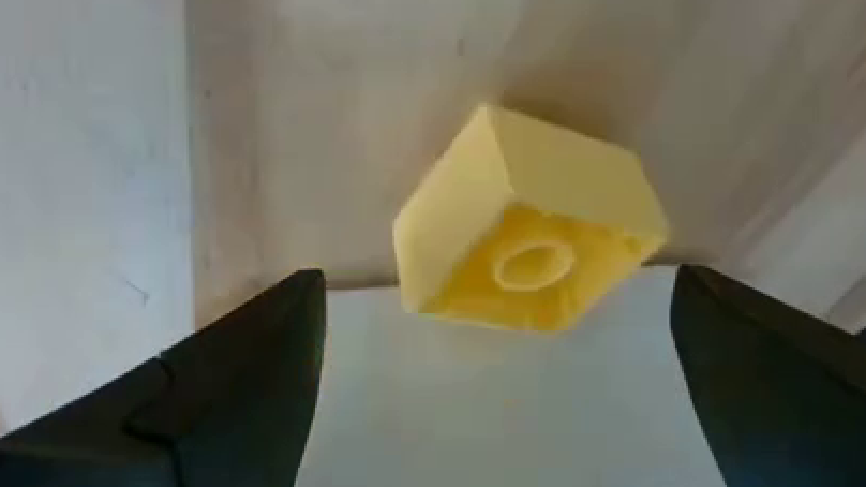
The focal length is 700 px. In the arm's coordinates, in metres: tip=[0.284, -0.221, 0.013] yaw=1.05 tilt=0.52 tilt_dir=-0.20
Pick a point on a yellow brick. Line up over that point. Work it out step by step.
Yellow brick: at (528, 224)
Going straight down, the gripper lands at: (501, 279)
Offset right in the image ≈ 0.003 m
Offset up in the image ≈ 0.013 m
Image right, in the arm's axes = (cos(yaw), sin(yaw)) = (cos(1.05), sin(1.05)) = (0.498, 0.867)
Image up, in the arm's axes = (-sin(yaw), cos(yaw)) = (-0.867, 0.498)
Move = offset right × image right + offset up × image up = 0.003 × (0.498, 0.867) + 0.013 × (-0.867, 0.498) = (-0.010, 0.009) m
New position = tip + move = (0.284, -0.221) + (-0.010, 0.009) = (0.274, -0.212) m
Length of the move = √((-0.010)² + 0.009²) = 0.013 m
Already lined up (within 0.02 m)? 0.013 < 0.02, so yes
